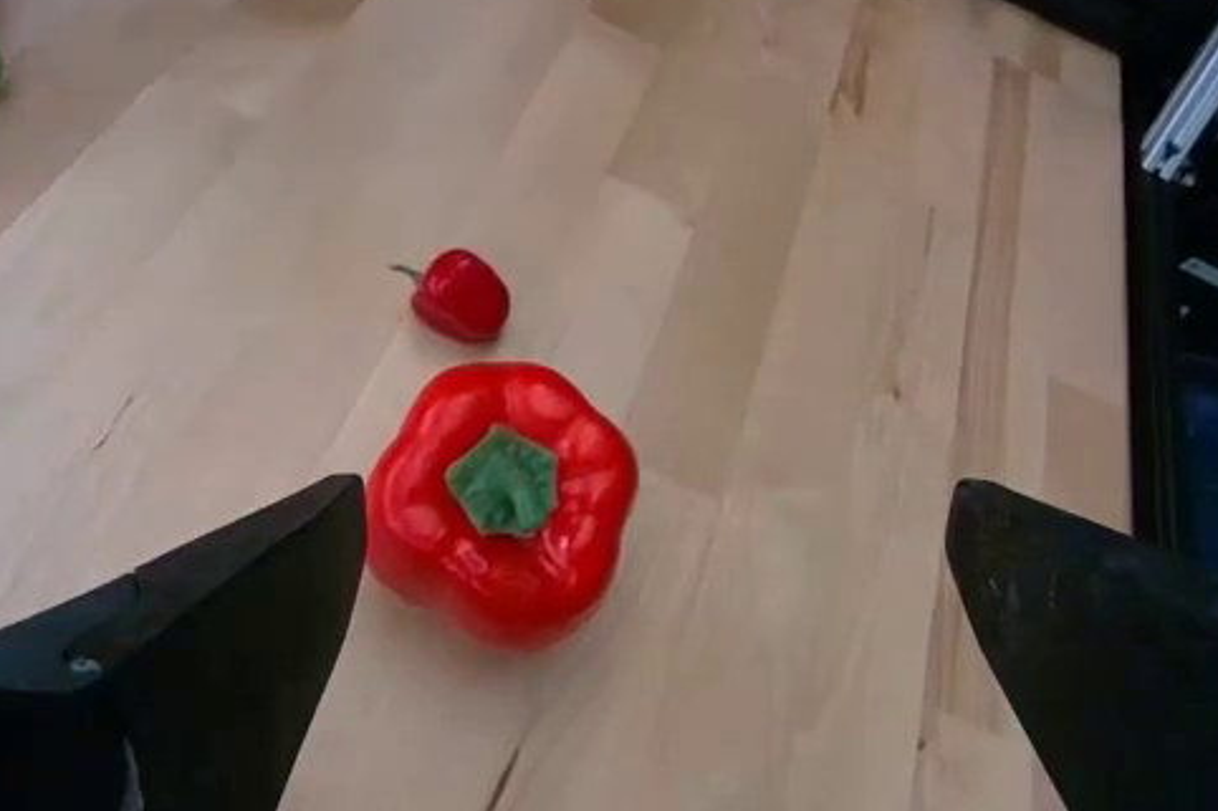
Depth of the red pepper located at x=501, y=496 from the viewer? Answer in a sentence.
From the viewpoint of this photo, the red pepper located at x=501, y=496 is 21.2 cm away.
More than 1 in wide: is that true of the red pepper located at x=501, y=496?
yes
